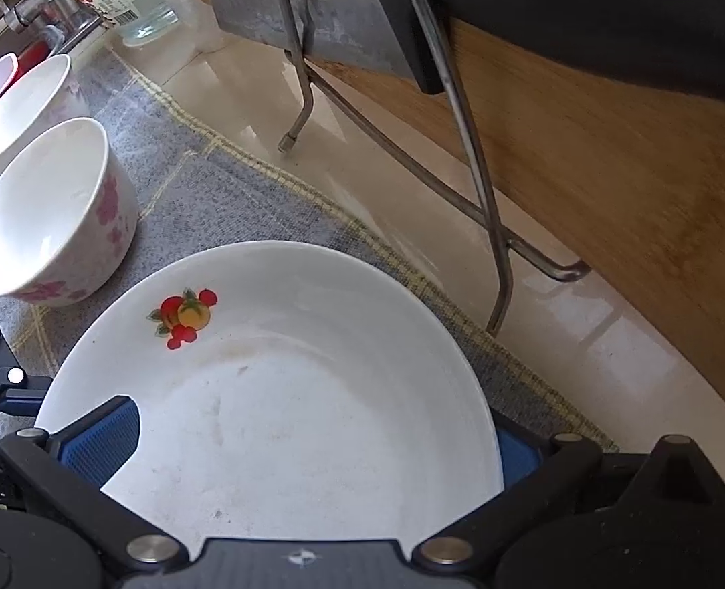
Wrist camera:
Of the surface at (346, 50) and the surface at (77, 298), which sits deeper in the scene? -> I'd go with the surface at (77, 298).
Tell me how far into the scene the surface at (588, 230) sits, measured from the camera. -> The depth is 11.2 cm.
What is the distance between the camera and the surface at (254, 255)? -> 16.0 cm.
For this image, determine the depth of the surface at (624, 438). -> 14.1 cm or so.
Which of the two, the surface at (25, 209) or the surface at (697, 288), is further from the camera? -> The surface at (25, 209), by depth.
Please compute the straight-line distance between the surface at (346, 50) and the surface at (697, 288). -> My estimate is 12.7 cm.
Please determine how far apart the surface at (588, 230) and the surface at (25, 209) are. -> My estimate is 28.5 cm.
